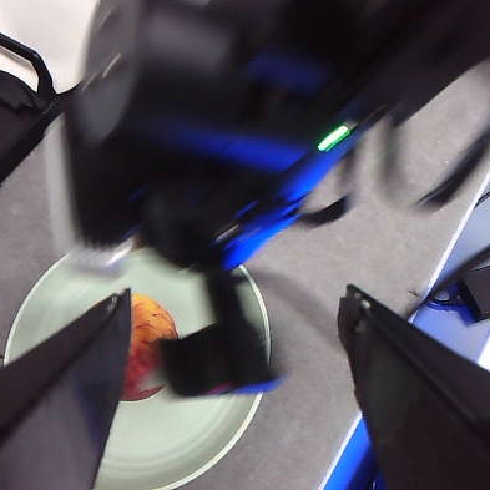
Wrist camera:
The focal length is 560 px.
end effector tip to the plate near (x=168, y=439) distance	317 mm.
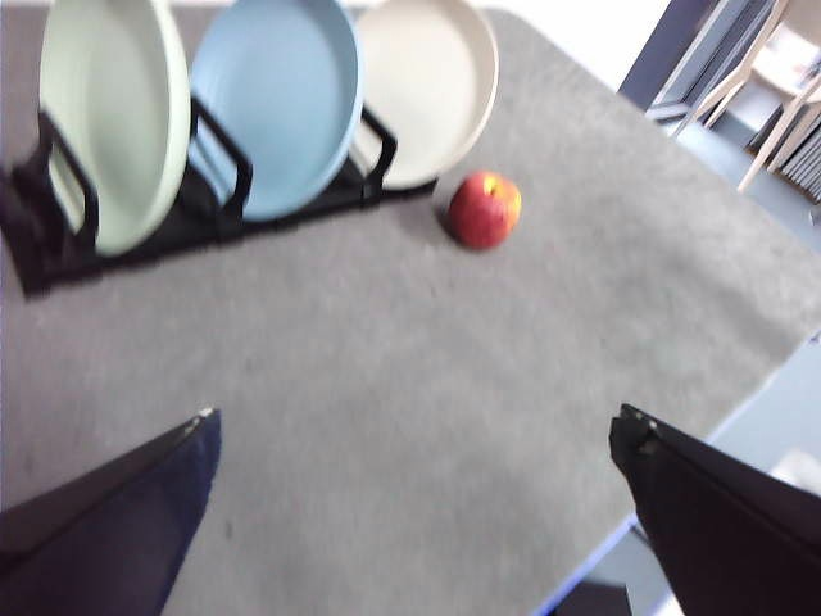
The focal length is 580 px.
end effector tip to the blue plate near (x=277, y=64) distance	443 mm.
